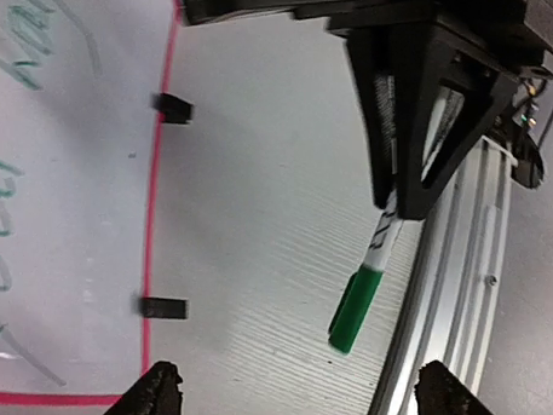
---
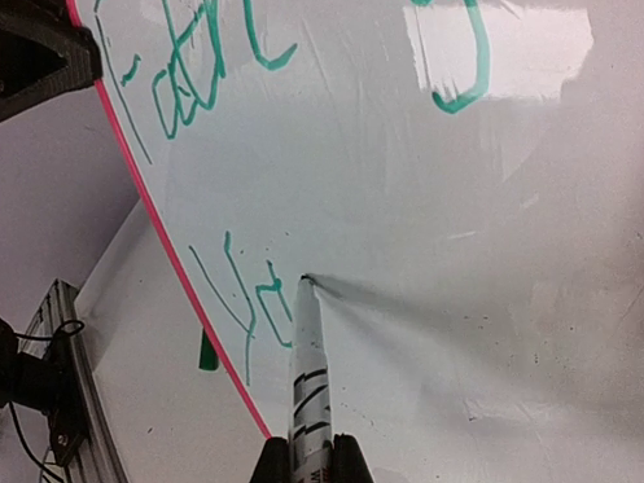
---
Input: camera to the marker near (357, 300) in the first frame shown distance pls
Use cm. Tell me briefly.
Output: Around 17.7 centimetres.
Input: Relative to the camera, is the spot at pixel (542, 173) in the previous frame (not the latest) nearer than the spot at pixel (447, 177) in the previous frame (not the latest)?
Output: no
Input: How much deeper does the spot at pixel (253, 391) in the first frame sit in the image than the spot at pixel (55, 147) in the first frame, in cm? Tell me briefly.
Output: About 7.7 centimetres further away.
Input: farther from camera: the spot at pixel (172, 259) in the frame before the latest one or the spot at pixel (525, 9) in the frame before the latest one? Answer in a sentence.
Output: My answer is the spot at pixel (172, 259) in the frame before the latest one.
